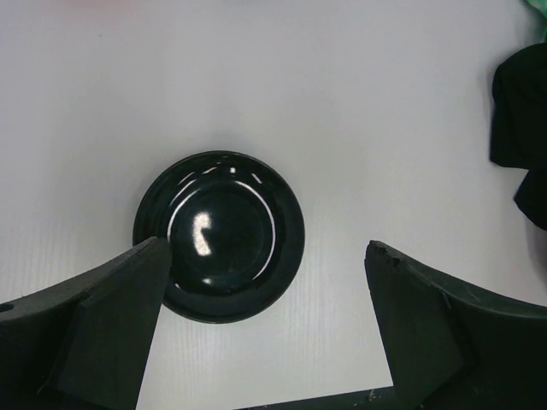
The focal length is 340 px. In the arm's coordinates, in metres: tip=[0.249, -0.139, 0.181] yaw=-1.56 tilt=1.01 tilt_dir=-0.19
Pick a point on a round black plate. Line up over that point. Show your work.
Round black plate: pixel (226, 213)
Where the gripper would land: (216, 244)
Offset right in the picture ≈ 0.008 m
Offset up in the picture ≈ 0.028 m
Picture right, in the arm's axes = (cos(yaw), sin(yaw)) = (cos(-1.56), sin(-1.56)) = (0.011, -1.000)
Picture up, in the arm's axes = (-sin(yaw), cos(yaw)) = (1.000, 0.011)
Move = offset right × picture right + offset up × picture up = 0.008 × (0.011, -1.000) + 0.028 × (1.000, 0.011) = (0.028, -0.008) m
Goal = tip + move = (0.249, -0.139) + (0.028, -0.008) = (0.277, -0.147) m
Length of the move = √(0.028² + (-0.008)²) = 0.029 m
Lined up to begin with (within 0.02 m)? 0.029 ≥ 0.02, so no
